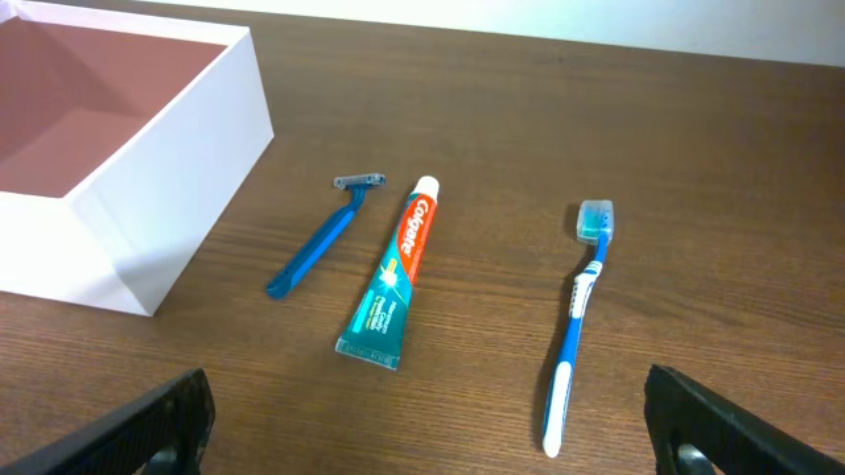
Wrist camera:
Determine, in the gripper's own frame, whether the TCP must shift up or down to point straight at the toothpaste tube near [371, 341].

It's down.

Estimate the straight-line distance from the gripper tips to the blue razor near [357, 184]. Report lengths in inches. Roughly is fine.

Something like 10 inches.

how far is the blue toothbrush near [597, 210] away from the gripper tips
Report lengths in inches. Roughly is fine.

approx 10 inches

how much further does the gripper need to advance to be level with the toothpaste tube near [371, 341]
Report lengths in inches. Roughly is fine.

Around 5 inches to go.

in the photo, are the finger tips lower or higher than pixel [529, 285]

In the photo, the finger tips appear lower than pixel [529, 285].

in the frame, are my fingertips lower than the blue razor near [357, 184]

Yes.

